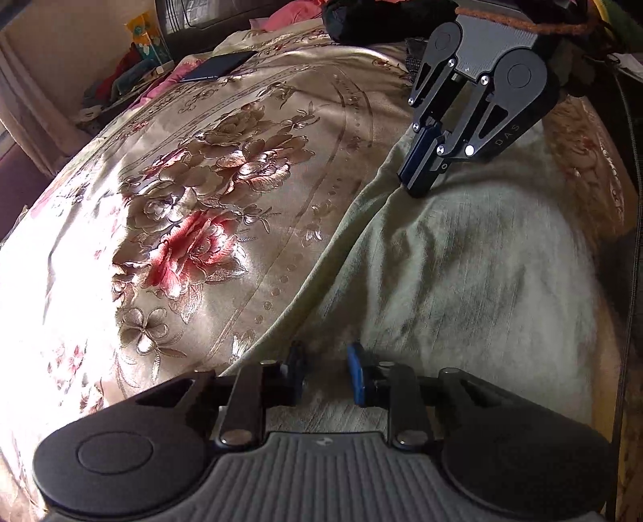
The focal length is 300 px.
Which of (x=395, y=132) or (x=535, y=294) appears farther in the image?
(x=395, y=132)

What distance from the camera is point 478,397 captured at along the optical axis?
0.075 metres

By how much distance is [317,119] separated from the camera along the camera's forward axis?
311 millimetres

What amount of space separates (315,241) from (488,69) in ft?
0.538

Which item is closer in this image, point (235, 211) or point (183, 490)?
point (183, 490)

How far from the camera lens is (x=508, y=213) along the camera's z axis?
0.177 m

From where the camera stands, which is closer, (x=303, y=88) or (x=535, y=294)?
(x=535, y=294)

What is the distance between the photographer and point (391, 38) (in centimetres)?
45.6

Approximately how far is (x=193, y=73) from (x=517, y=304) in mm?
1009

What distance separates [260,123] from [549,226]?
1.106 ft

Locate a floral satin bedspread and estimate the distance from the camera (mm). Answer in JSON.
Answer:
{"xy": [200, 200], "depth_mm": 269}

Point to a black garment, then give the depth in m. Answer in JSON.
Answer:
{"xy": [373, 24], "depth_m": 0.427}

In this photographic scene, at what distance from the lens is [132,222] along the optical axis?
270mm

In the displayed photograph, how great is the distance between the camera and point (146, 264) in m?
0.229

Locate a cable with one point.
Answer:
(638,240)

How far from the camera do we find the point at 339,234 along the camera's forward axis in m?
0.194

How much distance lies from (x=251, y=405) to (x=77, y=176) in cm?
74.4

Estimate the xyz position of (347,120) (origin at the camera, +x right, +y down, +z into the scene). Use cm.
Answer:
(2.6, -17.3, 29.7)

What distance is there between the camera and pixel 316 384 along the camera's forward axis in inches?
5.60

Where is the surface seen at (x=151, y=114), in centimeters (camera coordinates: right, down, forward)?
(-42.4, -40.1, 56.5)
